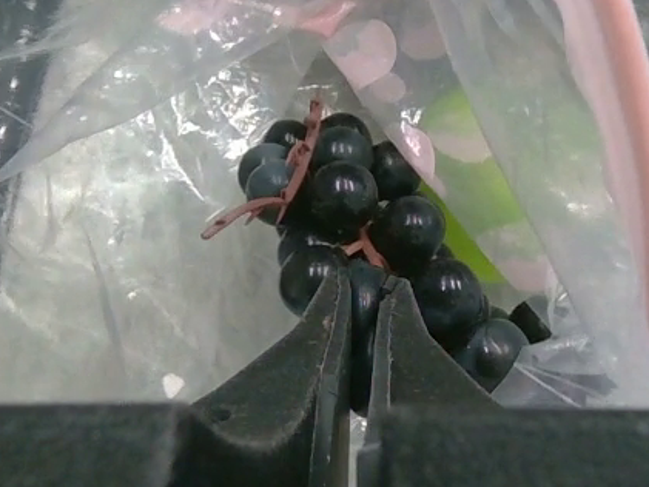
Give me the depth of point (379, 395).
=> 86 mm
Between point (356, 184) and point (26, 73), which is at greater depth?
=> point (26, 73)
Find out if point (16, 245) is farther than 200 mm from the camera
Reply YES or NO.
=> YES
